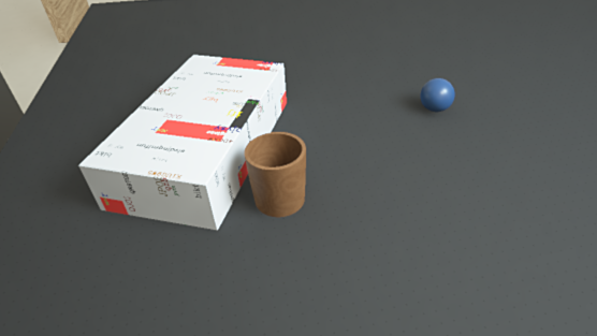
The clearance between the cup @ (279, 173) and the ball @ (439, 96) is 0.191 meters.
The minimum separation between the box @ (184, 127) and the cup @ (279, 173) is 0.016 meters.
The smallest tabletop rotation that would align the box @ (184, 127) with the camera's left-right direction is 75 deg.
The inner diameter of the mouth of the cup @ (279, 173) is 0.046 meters.
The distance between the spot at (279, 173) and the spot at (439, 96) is 0.237 meters.
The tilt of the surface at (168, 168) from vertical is 90 deg.
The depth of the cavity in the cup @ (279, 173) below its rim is 0.056 meters.
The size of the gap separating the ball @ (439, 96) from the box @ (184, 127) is 0.164 meters.
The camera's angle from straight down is 49 deg.
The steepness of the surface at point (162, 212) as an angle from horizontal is 90 deg.
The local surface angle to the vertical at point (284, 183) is 3 deg.
